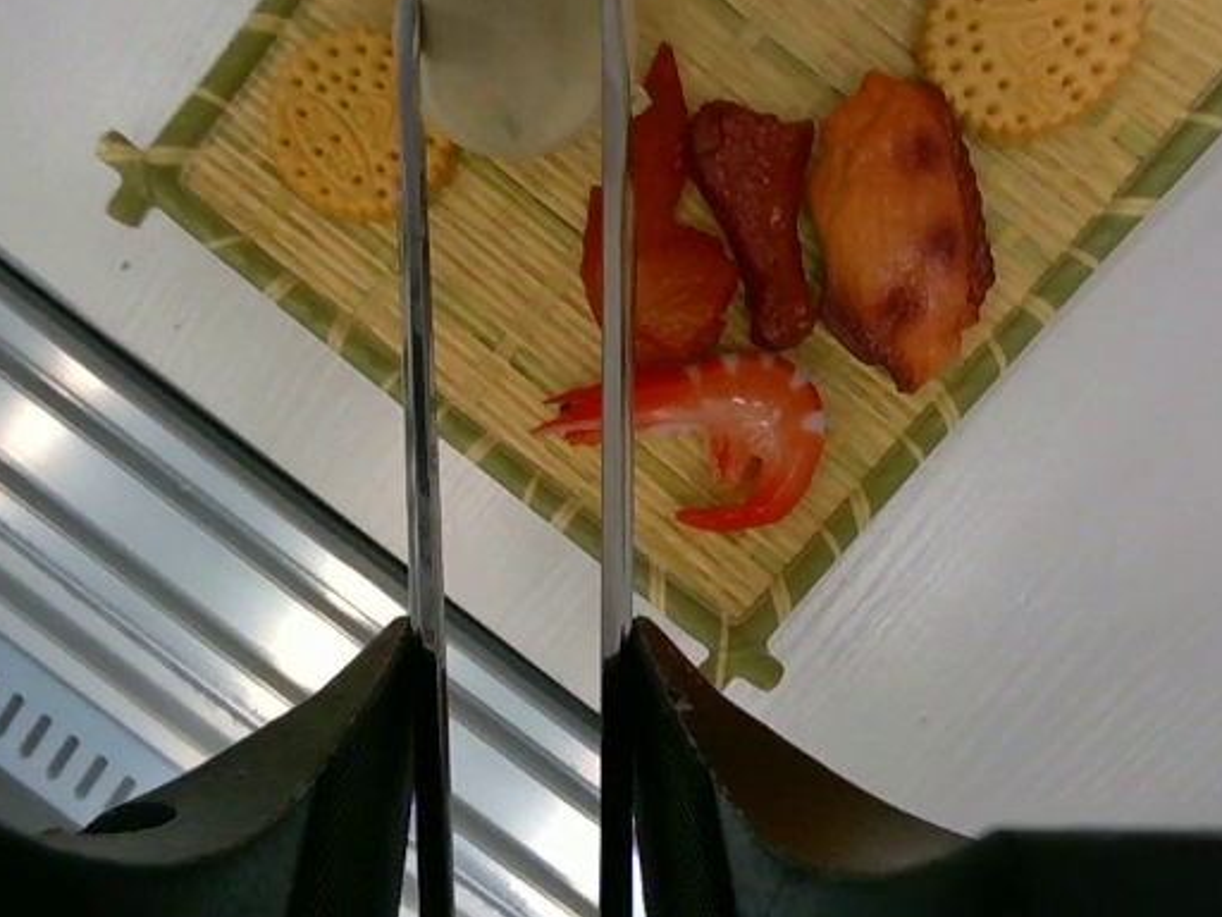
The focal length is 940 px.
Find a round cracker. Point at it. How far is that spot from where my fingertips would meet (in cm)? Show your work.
Where the fingertips would meet: pixel (520, 632), depth ≈ 14.9 cm
Round cracker: pixel (335, 120), depth ≈ 23.8 cm
Ahead = object depth − fingertip depth = 23.8 − 14.9 = 8.9 cm
Right of the fingertips ≈ -5.0 cm
Down from the fingertips ≈ -11.8 cm
Total distance = √(ahead² + right² + down²) = √(8.9² + (-5.0)² + (-11.8)²) = 15.6 cm
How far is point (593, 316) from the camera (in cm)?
25.3
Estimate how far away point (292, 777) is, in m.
0.084
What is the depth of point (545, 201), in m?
0.250
